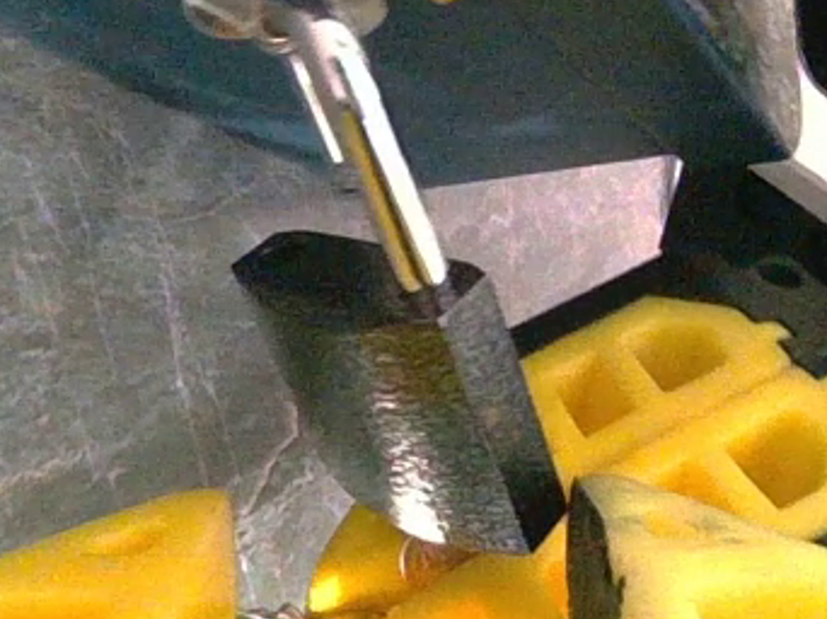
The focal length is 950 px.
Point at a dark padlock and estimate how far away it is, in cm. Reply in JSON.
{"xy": [405, 380], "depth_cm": 8.3}
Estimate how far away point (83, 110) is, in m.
0.123
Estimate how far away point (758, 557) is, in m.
0.073
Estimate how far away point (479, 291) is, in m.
0.083
